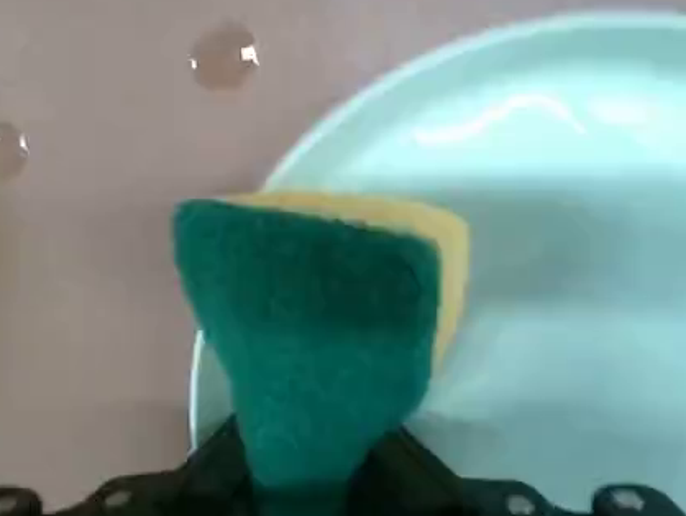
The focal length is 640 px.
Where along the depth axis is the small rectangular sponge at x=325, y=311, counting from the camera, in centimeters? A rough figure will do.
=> 11 cm.
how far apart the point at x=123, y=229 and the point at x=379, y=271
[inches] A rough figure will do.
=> 4 in.
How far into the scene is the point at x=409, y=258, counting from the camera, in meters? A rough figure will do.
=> 0.11 m.
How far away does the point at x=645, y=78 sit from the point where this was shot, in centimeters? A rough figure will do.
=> 13 cm.
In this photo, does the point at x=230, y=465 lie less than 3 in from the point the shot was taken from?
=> No.
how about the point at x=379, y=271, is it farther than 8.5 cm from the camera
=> Yes.
